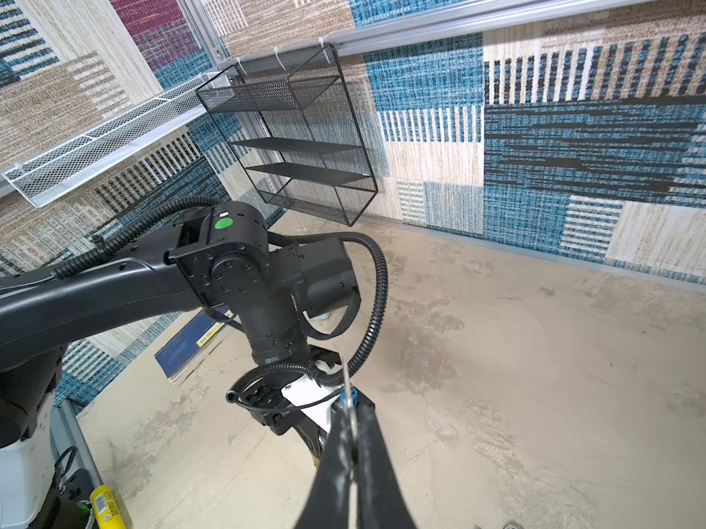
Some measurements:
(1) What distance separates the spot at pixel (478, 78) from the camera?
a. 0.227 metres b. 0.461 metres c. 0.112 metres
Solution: b
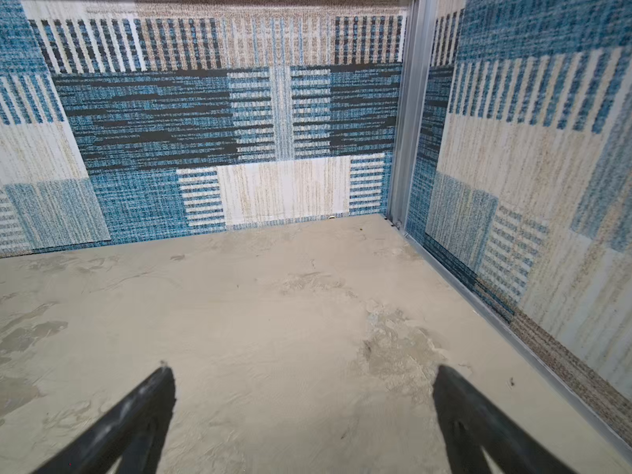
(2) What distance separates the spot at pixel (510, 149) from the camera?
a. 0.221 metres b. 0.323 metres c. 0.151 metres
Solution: b
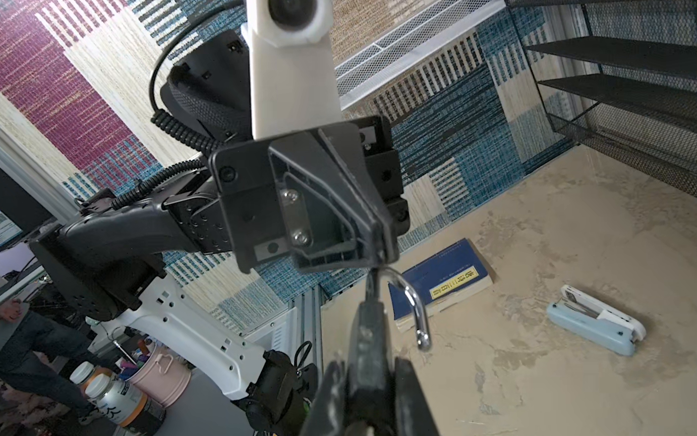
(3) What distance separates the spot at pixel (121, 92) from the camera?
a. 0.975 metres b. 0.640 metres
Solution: b
